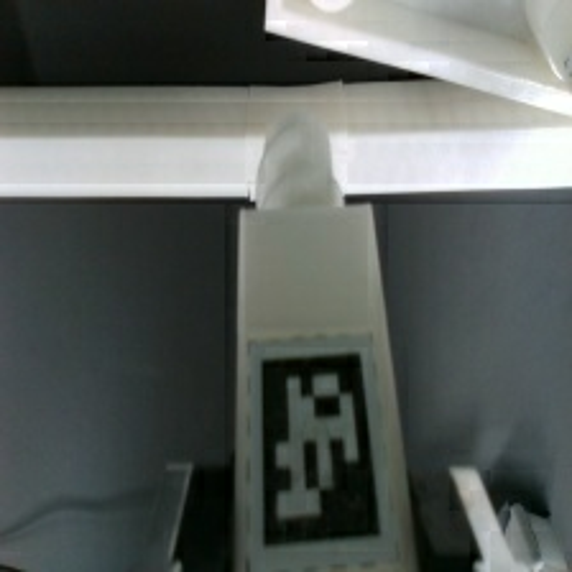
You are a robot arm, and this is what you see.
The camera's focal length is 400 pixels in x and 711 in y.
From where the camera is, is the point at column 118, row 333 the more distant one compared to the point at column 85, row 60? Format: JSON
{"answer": true}

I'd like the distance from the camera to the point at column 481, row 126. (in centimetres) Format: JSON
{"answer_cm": 20.1}

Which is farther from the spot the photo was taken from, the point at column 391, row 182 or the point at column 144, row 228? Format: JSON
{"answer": "point at column 144, row 228"}

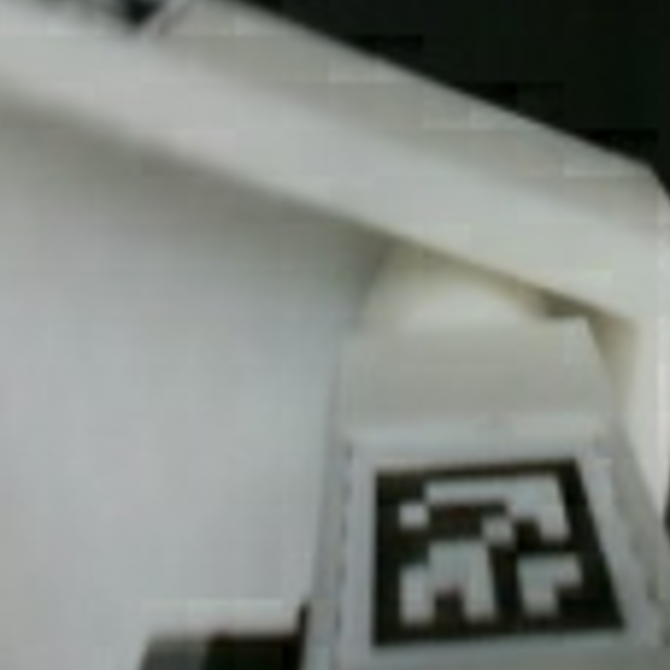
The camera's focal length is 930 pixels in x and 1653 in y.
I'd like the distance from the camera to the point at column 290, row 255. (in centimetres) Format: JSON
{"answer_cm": 14.4}

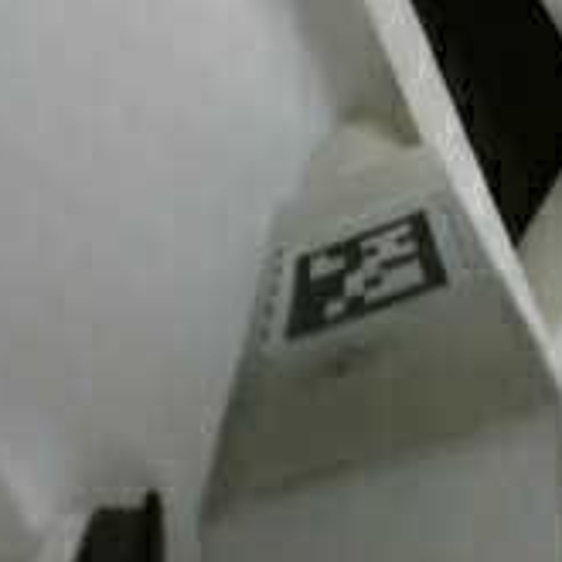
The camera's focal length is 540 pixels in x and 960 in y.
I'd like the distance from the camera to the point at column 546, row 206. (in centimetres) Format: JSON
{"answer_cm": 12.6}

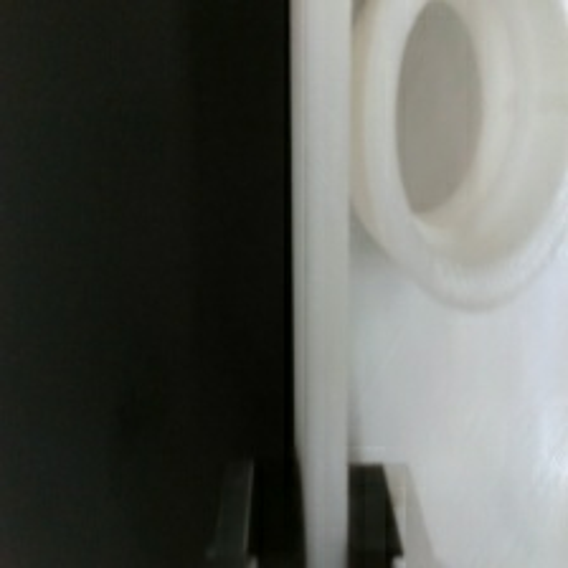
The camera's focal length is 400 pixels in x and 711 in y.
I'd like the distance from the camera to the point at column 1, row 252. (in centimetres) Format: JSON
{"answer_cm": 8.1}

